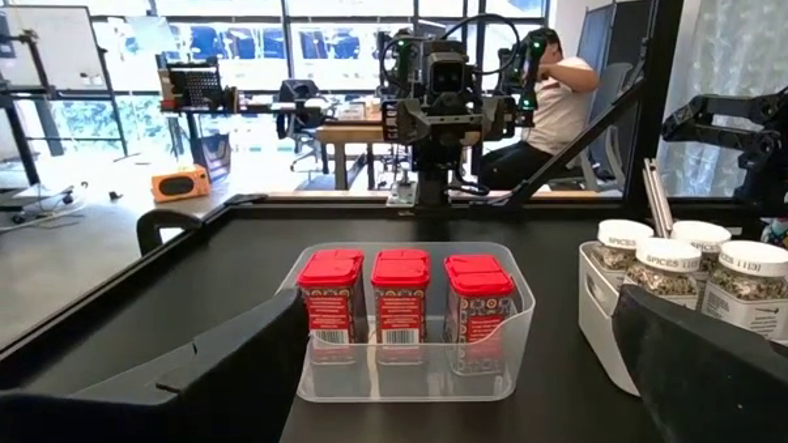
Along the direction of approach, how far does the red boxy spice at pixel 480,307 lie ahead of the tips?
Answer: 7.0 in
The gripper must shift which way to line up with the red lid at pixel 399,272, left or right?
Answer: left
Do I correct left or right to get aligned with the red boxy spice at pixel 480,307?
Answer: right
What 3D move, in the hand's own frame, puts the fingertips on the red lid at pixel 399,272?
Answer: left: 1.1 in, down: 3.3 in, forward: 7.9 in
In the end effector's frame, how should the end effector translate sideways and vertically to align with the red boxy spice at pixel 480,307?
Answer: right: 1.3 in, down: 4.0 in
